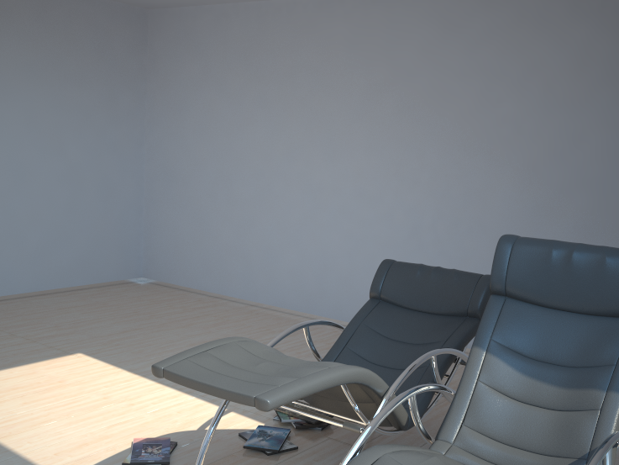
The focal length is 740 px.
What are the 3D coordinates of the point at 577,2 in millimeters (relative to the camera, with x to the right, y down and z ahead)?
(1950, -1673, 5440)

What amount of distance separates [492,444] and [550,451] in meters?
0.23

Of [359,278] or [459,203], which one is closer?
[459,203]

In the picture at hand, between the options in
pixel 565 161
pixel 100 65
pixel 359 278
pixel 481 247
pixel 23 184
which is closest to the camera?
pixel 565 161

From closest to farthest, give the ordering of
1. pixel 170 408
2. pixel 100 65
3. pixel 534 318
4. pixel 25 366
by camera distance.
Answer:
pixel 534 318 < pixel 170 408 < pixel 25 366 < pixel 100 65

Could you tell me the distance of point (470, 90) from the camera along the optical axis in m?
5.97

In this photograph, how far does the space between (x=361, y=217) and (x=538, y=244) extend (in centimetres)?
338

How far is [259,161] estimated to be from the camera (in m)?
7.30

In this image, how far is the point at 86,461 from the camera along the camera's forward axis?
144 inches

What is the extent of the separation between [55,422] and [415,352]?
79.7 inches

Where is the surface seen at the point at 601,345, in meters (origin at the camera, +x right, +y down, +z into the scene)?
(1.20, 0.46, 3.01)

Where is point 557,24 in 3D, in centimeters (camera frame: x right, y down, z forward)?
(183, -153, 553)

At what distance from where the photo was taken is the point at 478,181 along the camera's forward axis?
19.6ft

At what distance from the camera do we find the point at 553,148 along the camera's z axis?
5.59 meters

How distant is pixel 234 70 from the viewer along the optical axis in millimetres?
7425

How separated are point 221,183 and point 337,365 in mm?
4765

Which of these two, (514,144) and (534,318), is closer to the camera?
(534,318)

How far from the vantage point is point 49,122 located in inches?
287

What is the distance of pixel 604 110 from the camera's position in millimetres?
5362

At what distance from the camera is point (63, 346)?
222 inches

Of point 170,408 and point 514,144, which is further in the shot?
point 514,144

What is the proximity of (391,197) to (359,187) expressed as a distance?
0.34 metres

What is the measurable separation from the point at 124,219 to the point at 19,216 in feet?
4.10
